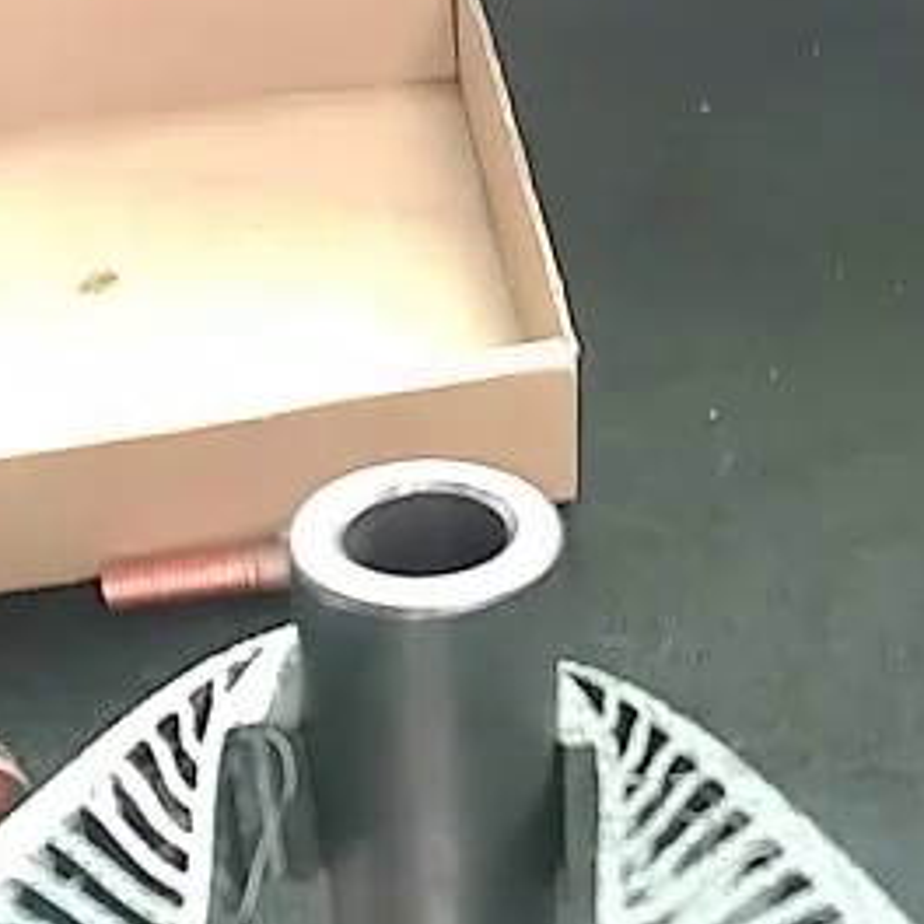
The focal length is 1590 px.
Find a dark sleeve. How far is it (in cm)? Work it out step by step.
Pixel: (425, 743)
Endpoints: (299, 728), (554, 728)
Apparent size = 554 - 299 = 255 px
Actual size: about 1.9 cm
Distance = focal length * actual size / apparent size = 1590 * 1.9 / 255 = 11.8 cm
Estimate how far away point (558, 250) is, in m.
0.374
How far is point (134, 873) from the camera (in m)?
0.101
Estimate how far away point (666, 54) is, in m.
0.423
